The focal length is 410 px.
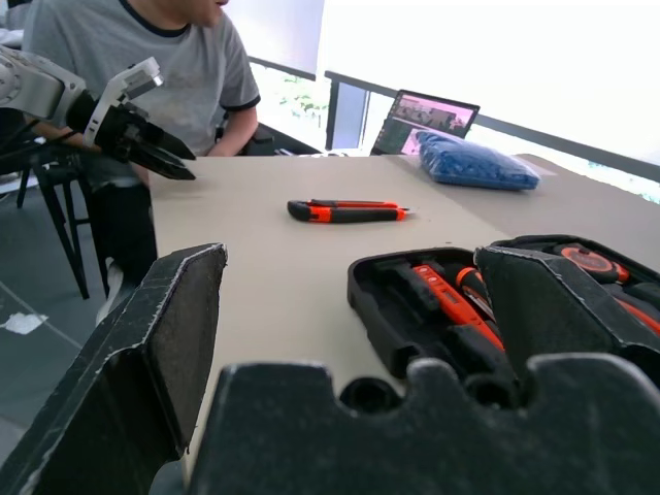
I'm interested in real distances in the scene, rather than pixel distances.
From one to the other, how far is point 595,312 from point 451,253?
0.309 meters

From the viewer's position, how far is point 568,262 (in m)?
0.076

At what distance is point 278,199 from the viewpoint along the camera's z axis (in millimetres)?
494

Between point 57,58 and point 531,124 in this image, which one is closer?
point 57,58

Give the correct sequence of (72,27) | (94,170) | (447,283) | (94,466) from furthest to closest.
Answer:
(94,170), (72,27), (447,283), (94,466)

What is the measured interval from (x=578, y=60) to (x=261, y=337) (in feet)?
3.180

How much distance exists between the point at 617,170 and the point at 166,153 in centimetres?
86.5

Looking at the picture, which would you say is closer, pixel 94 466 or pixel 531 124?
pixel 94 466

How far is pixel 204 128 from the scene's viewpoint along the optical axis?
3.274 feet

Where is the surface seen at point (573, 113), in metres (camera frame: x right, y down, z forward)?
(0.545, -0.287, 0.908)

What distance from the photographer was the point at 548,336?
74 millimetres

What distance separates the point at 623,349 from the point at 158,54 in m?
0.996

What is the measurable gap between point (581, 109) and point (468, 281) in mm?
785

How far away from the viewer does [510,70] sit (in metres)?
1.032

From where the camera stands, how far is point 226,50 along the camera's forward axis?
1004mm

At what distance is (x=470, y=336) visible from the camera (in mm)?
265

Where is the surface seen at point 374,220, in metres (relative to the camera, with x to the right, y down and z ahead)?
(0.053, -0.026, 0.470)

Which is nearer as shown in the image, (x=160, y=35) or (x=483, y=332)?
(x=483, y=332)

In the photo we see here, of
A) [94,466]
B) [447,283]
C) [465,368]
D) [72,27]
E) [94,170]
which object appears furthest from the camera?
[94,170]

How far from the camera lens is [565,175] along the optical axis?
74.1 centimetres

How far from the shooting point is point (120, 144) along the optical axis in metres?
0.471

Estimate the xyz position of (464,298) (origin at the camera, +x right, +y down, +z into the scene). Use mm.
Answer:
(105, 43, 318)

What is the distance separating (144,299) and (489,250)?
78 millimetres
